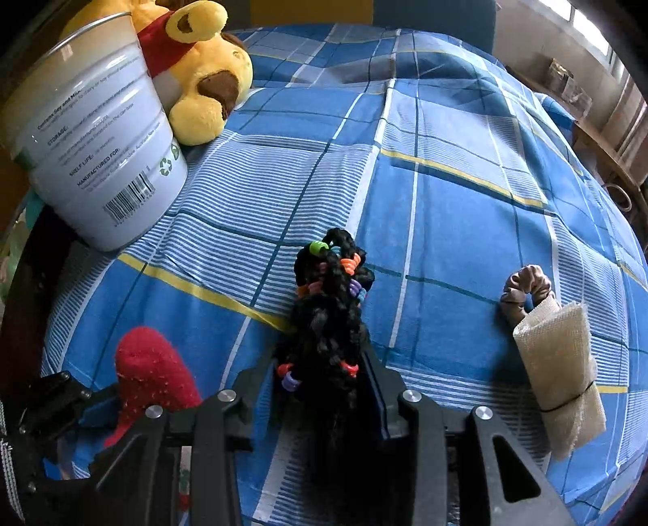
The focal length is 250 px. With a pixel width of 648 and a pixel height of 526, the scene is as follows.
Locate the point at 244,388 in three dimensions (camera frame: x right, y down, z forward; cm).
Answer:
(-2.7, 3.8, 8.2)

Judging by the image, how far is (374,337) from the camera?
12.5 cm

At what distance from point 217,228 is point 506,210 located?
0.226m

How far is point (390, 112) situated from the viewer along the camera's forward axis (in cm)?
21.3

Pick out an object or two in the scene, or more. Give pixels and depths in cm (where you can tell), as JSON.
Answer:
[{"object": "yellow plush bear", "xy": [203, 73]}, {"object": "brown scrunchie", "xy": [527, 287], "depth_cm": 11.4}, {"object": "large white tin", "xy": [93, 153]}, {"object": "bed", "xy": [466, 210], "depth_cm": 15.9}, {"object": "black braided hairpiece", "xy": [328, 308], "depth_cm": 9.7}, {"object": "beige cloth roll", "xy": [563, 368]}]

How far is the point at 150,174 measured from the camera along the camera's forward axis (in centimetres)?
13.8

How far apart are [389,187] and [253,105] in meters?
0.198

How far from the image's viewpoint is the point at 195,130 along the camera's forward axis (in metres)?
0.167

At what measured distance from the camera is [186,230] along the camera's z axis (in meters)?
0.152

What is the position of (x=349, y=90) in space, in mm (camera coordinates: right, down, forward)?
(41, -253, 255)

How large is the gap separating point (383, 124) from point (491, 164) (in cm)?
11.5

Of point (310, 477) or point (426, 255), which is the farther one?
point (426, 255)

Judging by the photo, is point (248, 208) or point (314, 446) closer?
point (314, 446)

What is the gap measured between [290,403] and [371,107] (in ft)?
0.936

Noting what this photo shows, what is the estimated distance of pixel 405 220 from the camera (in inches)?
6.11

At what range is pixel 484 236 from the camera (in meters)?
0.150

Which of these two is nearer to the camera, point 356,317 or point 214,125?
point 356,317

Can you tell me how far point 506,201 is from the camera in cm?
16.2
